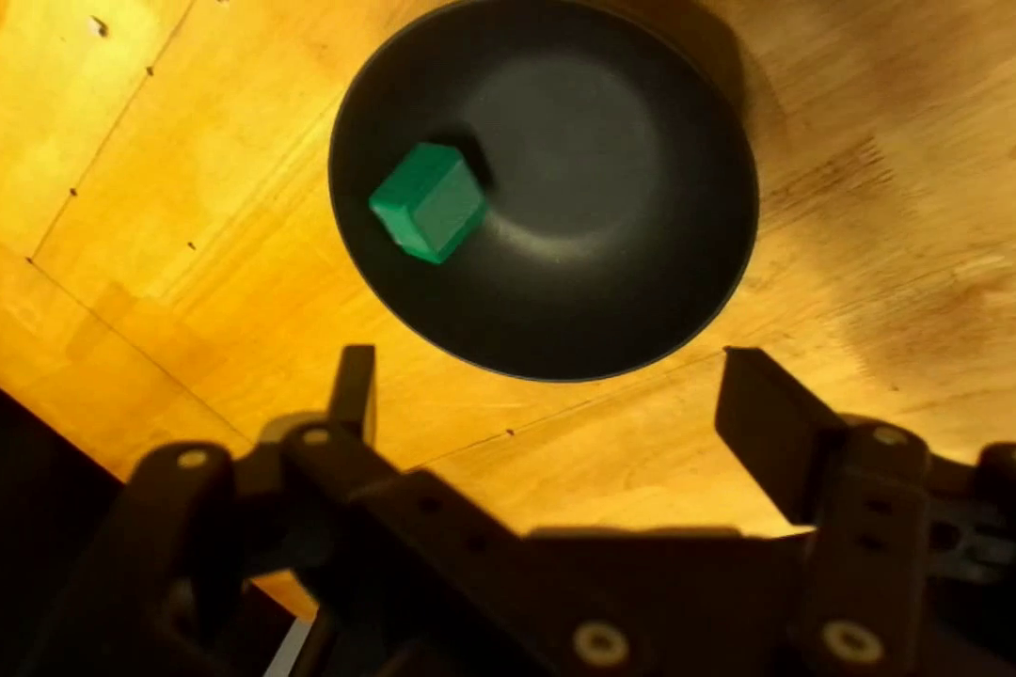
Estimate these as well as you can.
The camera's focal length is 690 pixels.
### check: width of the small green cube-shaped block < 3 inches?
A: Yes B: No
A

